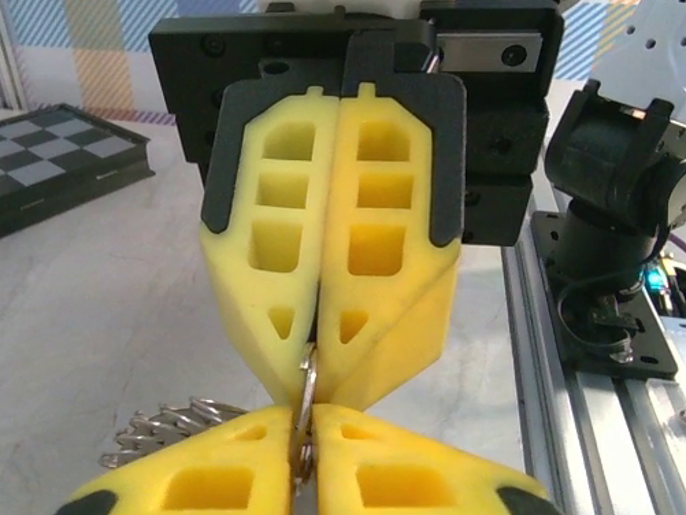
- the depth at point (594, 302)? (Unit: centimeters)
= 40.5
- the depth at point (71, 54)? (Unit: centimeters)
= 74.7
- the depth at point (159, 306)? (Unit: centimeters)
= 39.8
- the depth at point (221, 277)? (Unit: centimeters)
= 9.9
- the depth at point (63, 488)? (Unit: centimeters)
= 27.7
